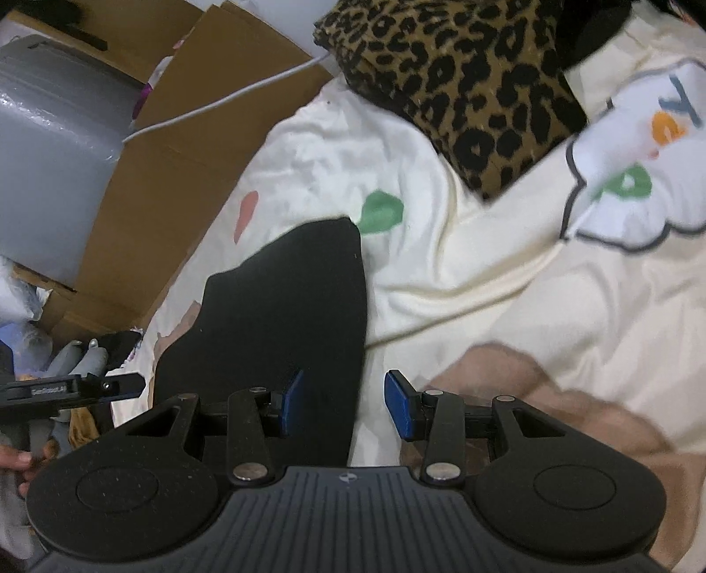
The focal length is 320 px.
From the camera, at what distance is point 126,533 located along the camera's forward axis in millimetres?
33

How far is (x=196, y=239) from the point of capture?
0.586m

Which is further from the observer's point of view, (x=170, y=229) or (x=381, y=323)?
(x=170, y=229)

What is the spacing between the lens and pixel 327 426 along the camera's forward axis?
0.167 meters

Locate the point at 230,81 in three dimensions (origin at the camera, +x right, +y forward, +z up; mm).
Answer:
(-162, 354, 296)

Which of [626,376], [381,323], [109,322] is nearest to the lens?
[626,376]

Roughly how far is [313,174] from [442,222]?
17.4 cm

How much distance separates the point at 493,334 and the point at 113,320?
930mm

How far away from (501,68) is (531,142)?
0.053m

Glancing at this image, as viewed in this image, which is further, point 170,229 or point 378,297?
point 170,229

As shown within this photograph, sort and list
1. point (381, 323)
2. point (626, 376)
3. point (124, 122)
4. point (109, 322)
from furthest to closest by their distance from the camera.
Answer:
point (109, 322) → point (124, 122) → point (381, 323) → point (626, 376)

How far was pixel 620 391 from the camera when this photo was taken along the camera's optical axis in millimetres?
92

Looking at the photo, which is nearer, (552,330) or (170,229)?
(552,330)

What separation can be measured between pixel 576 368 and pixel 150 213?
0.643 m

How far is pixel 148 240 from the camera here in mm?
564

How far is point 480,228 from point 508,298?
4.1 centimetres

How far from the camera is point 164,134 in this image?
395 millimetres

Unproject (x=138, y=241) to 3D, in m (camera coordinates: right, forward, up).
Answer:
(-0.429, 0.563, 0.117)

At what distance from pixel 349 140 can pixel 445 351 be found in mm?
216

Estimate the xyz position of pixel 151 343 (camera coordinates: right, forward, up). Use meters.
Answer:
(-0.371, 0.533, -0.083)

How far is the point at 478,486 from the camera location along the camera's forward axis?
50 millimetres

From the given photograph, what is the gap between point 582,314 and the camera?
0.105 m

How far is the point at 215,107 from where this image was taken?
1.241 ft
